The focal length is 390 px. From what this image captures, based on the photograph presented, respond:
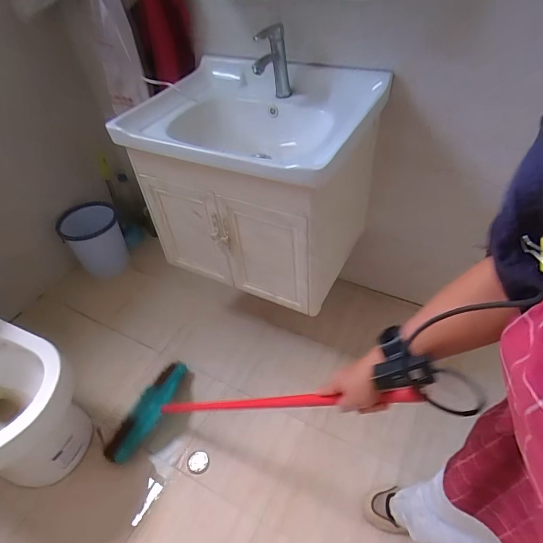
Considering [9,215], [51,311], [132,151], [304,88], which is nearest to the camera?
[132,151]

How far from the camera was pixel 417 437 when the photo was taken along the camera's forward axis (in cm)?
110.1

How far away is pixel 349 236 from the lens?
3.838ft

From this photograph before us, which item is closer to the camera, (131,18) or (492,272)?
(492,272)

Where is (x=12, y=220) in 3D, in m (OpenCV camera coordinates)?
(-1.138, -0.223, 1.703)

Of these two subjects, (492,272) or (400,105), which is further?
(400,105)

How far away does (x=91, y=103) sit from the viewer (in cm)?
134.8

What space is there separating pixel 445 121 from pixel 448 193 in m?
0.297

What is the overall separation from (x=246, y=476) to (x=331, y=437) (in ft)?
0.892

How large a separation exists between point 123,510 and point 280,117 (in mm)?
1186

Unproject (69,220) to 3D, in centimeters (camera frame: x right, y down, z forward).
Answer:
(-81.5, -20.8, 156.8)

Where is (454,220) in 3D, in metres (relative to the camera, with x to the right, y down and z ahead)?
(0.723, -0.203, 1.534)

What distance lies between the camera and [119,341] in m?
1.453

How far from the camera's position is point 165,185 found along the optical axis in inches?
41.96

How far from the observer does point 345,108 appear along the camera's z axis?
41.02 inches

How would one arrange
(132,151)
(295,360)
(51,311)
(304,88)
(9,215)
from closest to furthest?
(132,151) < (304,88) < (295,360) < (51,311) < (9,215)

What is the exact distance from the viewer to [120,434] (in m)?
1.210

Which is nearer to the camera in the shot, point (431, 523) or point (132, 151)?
point (431, 523)

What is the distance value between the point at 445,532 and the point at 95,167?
1.700m

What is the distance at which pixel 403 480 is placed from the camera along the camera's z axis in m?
1.062

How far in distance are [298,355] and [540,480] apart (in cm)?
112.7

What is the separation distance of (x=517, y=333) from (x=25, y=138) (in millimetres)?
1688

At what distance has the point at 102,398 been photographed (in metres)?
1.325
